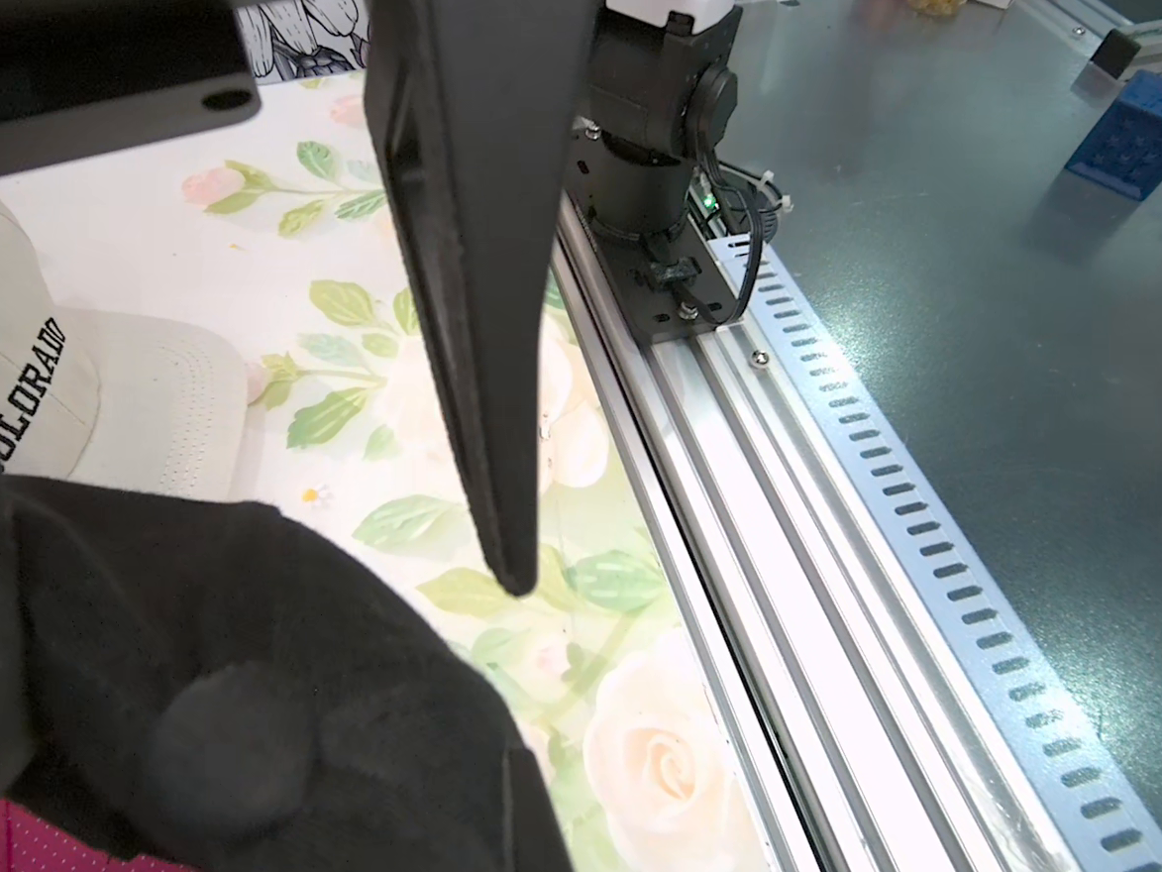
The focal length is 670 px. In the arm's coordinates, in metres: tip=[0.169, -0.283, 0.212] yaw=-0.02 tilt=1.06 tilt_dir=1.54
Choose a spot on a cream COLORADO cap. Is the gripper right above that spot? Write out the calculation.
Cream COLORADO cap: at (62, 373)
Spot straight below the gripper: (493, 844)
Offset right in the picture ~ -0.213 m
Offset up in the picture ~ 0.183 m
Picture right, in the arm's axes = (cos(yaw), sin(yaw)) = (cos(-0.02), sin(-0.02)) = (1.000, -0.020)
Picture up, in the arm's axes = (-sin(yaw), cos(yaw)) = (0.020, 1.000)
Move = offset right * picture right + offset up * picture up = -0.213 * (1.000, -0.020) + 0.183 * (0.020, 1.000) = (-0.209, 0.187) m
Goal = tip + move = (0.169, -0.283) + (-0.209, 0.187) = (-0.040, -0.096) m
Distance to move = sqrt((-0.209)**2 + 0.187**2) = 0.280 m
Lined up (within 0.02 m)? 0.280 >= 0.02, so no
